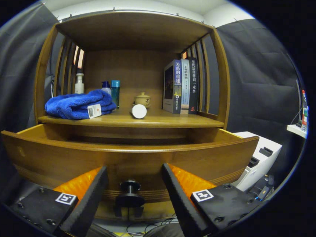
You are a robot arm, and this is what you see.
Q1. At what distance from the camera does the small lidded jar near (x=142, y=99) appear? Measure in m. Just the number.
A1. 0.525

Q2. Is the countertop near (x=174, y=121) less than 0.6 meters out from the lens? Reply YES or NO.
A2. YES

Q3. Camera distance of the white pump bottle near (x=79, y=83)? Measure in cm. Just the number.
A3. 43.1

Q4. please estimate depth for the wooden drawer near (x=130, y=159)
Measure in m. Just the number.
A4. 0.135

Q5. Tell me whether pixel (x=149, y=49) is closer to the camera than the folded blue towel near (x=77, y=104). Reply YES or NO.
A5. NO

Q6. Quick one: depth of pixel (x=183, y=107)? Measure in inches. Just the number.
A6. 18.8

